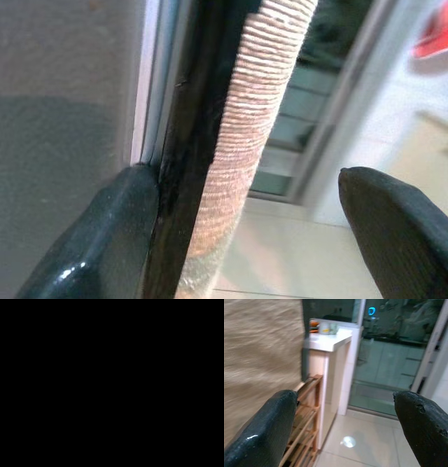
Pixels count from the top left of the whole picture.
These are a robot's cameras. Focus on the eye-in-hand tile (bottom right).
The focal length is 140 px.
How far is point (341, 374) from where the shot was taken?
3.489 feet

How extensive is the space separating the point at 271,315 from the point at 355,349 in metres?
0.842

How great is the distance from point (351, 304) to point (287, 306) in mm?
820

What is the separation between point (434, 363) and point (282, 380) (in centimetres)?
114.2

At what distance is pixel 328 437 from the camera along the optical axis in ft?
3.651

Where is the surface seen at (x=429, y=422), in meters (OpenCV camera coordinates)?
(0.044, 0.019, 0.066)

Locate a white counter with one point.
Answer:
(329, 341)

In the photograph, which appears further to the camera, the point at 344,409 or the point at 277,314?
the point at 344,409

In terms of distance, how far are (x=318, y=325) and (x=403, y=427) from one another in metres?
0.953

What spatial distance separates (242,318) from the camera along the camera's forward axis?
0.762ft

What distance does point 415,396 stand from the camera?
83mm

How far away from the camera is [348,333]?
1.033m

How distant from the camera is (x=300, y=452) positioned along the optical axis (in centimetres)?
76.2

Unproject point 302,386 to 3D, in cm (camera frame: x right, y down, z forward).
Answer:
(-13.9, 2.1, 59.0)

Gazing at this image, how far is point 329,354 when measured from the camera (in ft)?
2.235

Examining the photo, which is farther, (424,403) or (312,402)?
(312,402)

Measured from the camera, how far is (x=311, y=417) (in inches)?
29.38

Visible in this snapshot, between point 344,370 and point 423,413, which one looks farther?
point 344,370
